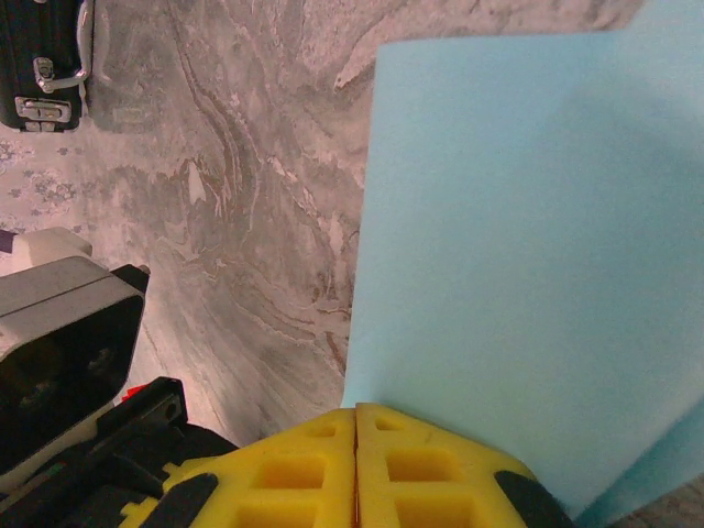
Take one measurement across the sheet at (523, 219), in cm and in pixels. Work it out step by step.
Physical size: about 6.1 cm
Opposite edges: (523, 37), (523, 461)
Apparent size = 461 - 37 = 424 px
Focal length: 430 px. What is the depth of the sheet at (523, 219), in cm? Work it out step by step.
Depth = focal length * physical size / apparent size = 430 * 6.1 / 424 = 6.2 cm
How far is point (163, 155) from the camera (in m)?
0.217
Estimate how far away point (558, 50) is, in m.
0.053
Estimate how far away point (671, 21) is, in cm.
4.5
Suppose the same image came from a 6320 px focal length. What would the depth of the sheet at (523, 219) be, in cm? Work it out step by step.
Depth = focal length * physical size / apparent size = 6320 * 6.1 / 424 = 90.9 cm
